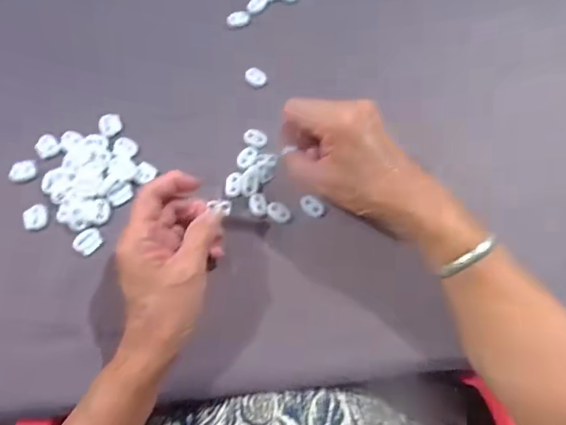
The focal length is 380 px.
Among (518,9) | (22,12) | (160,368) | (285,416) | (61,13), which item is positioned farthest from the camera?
(61,13)

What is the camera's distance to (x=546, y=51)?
1.893 ft

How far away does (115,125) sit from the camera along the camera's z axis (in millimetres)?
372

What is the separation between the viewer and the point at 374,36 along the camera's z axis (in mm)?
663

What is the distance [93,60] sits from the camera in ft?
3.607

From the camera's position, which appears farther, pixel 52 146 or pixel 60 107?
pixel 60 107

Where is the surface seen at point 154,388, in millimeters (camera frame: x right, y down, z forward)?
(-90, 124, 270)

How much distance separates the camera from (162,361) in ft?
0.866

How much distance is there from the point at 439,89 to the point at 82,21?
3.147 ft

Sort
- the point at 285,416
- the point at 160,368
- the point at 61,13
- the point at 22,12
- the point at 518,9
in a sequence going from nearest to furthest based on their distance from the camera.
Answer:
the point at 160,368 → the point at 285,416 → the point at 518,9 → the point at 22,12 → the point at 61,13

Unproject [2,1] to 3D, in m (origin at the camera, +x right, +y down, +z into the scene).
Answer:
(-0.613, -0.460, 0.835)

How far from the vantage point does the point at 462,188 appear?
2.162 ft

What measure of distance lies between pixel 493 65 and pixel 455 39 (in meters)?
0.076

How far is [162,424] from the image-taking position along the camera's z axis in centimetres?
33.5

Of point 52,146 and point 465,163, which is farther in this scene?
point 465,163

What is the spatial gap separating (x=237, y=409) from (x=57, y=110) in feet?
3.116

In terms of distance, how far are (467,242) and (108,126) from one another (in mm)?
330

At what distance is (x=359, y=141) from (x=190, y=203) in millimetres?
136

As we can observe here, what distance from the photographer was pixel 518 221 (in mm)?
609

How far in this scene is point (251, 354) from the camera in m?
0.310

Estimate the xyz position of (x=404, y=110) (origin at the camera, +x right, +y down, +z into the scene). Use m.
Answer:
(0.214, -0.181, 0.683)

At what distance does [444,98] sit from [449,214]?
464 mm

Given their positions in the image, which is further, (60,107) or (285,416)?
(60,107)
